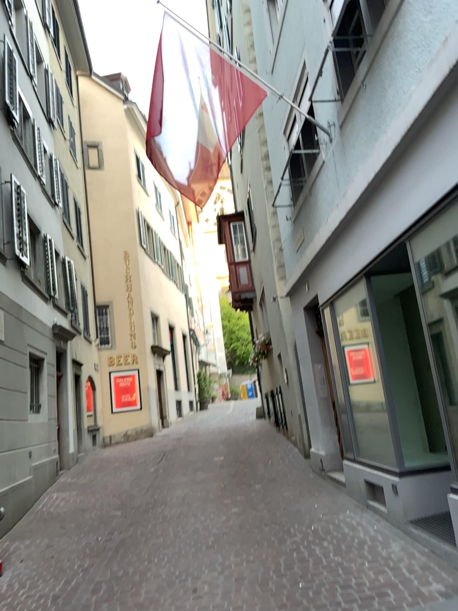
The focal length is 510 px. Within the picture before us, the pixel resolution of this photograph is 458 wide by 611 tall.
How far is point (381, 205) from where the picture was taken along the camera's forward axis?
13.8 ft

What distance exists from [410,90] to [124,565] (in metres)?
4.53

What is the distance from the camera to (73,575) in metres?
4.62

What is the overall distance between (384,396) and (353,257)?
134 centimetres

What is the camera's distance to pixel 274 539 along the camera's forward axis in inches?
186

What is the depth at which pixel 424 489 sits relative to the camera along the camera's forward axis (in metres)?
4.45

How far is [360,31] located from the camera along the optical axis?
4195 mm

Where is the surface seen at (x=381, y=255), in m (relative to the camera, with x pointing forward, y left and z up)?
(4.23, -1.26, 0.40)

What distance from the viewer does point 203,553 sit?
4652 mm

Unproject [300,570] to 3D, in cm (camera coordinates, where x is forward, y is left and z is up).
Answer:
(398, -55, -207)

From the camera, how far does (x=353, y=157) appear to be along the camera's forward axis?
4.65 m

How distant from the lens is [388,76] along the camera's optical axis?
150 inches

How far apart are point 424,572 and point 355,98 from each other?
3940 mm

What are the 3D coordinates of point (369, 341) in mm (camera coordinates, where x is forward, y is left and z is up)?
(4926, -1346, -361)

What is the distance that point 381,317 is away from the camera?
4711mm
